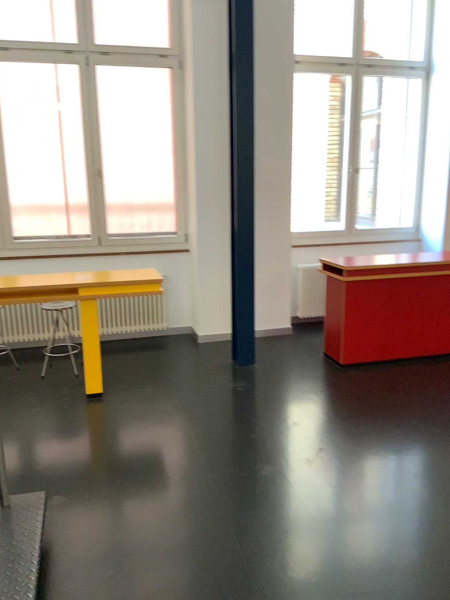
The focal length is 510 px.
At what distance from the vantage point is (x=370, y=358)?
4484 mm

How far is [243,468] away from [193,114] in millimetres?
3361

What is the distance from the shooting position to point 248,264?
430 cm

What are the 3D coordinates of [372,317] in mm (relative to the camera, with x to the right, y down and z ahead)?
(1281, 152, 4423)

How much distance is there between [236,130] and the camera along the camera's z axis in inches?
163

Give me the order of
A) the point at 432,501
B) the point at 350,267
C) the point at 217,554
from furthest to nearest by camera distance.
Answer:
1. the point at 350,267
2. the point at 432,501
3. the point at 217,554

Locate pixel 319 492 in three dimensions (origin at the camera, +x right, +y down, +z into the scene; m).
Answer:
(0.49, 0.99, 2.65)

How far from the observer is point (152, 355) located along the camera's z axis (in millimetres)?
4721

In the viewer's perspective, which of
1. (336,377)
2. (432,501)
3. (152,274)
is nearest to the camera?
(432,501)

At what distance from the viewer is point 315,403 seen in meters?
3.68

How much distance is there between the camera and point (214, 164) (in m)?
4.82

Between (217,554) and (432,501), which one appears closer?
(217,554)

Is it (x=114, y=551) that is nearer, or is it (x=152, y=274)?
(x=114, y=551)

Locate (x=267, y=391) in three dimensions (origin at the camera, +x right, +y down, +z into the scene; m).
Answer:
(0.32, 0.70, 3.89)

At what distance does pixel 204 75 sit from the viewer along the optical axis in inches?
185

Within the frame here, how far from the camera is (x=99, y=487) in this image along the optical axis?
8.87 ft

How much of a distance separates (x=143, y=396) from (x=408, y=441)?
1.88 metres

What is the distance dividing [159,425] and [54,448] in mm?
667

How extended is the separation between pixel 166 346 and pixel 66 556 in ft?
9.37

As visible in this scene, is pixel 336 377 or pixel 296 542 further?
pixel 336 377

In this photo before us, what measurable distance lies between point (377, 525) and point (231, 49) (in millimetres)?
3607

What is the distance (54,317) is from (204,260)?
1.52 meters

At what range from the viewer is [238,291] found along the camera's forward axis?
4.37m
